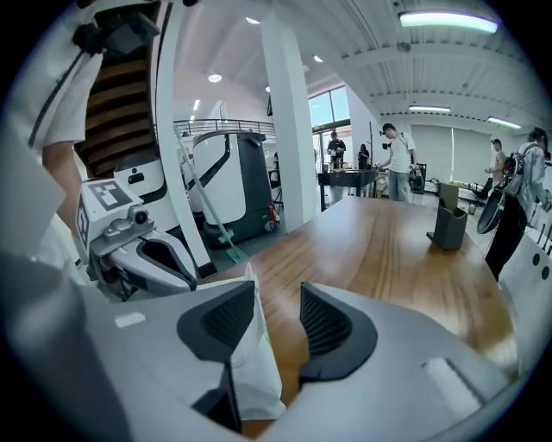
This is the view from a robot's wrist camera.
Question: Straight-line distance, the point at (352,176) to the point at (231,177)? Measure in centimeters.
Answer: Approx. 113.6 cm.

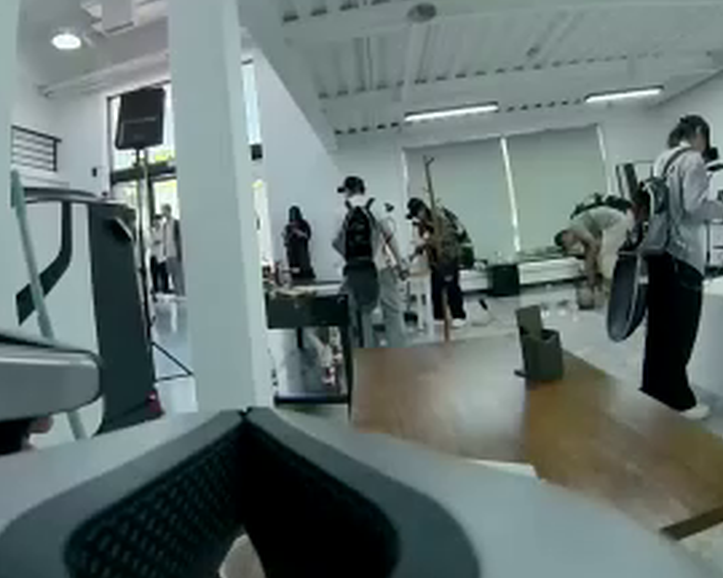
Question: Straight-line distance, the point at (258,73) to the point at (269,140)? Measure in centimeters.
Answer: Approx. 95.9 cm.

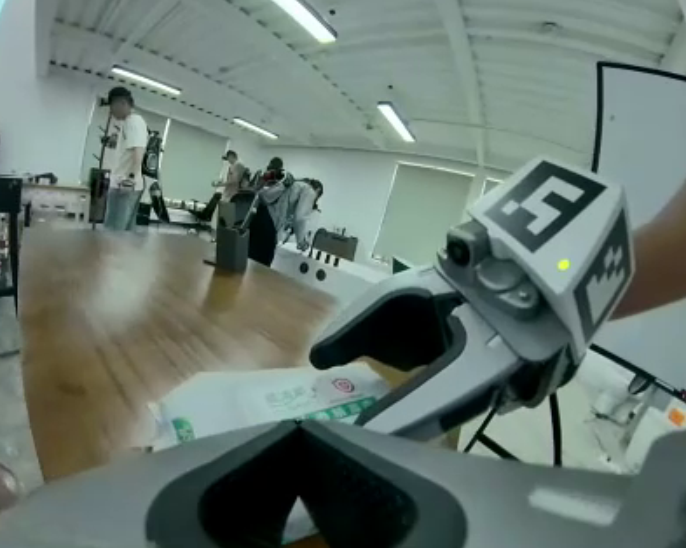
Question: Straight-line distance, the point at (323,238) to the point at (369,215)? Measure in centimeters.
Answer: Approx. 97.0 cm.

